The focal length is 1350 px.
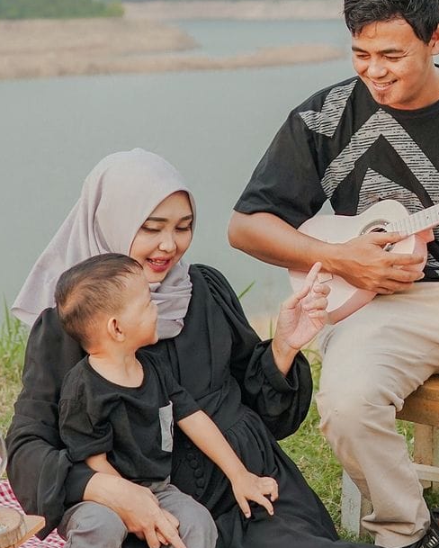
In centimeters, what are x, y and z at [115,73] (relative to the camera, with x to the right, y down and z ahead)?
(-133, -258, 1739)

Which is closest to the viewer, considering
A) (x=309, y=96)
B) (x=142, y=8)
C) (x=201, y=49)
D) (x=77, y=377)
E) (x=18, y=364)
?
(x=77, y=377)

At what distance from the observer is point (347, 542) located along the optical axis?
155 inches

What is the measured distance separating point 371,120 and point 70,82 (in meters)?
12.9

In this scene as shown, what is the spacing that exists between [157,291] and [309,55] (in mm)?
12800

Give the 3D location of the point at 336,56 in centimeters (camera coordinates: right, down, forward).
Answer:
(123, -229, 1410)

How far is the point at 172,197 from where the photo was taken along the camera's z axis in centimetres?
394

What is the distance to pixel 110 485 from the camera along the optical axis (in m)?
3.70

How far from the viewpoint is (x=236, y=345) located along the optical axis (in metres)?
4.25

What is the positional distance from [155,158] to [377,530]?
146cm

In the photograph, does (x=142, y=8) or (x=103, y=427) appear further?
(x=142, y=8)

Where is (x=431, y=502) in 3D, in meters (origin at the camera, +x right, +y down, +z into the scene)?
(0.78, 0.85, 4.94)

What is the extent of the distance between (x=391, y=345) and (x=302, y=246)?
0.45 m

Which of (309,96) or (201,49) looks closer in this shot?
(309,96)

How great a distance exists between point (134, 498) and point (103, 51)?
14.7m

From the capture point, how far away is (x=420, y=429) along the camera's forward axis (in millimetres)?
4938

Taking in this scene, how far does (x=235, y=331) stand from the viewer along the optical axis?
4.25 metres

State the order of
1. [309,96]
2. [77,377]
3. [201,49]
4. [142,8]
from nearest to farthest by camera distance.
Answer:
[77,377] → [309,96] → [201,49] → [142,8]

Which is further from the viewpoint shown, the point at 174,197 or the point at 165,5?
the point at 165,5

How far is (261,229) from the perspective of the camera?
15.0ft

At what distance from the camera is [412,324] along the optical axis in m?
4.43

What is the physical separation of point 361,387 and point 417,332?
298mm

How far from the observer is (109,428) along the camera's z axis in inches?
148
